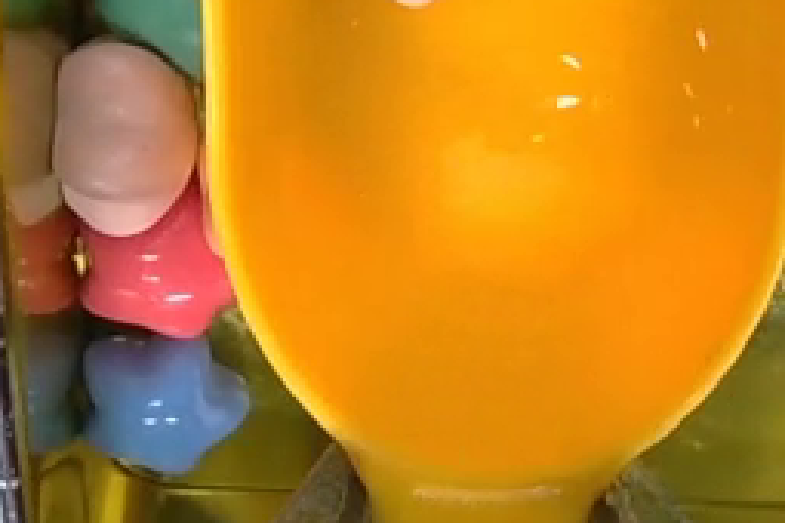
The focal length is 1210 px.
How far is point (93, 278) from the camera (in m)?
0.151
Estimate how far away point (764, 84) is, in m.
0.131
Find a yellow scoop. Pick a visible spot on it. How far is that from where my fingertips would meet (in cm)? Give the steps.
Where the fingertips would meet: at (487, 464), depth: about 14.9 cm
Yellow scoop: at (503, 201), depth: about 14.0 cm
Forward = object depth - fingertip depth = 14.0 - 14.9 = -0.9 cm
Right of the fingertips: about 0.2 cm
Down from the fingertips: about -3.2 cm
Total distance = sqrt(forward^2 + right^2 + down^2) = sqrt((-0.9)^2 + 0.2^2 + (-3.2)^2) = 3.3 cm
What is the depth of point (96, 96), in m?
0.137
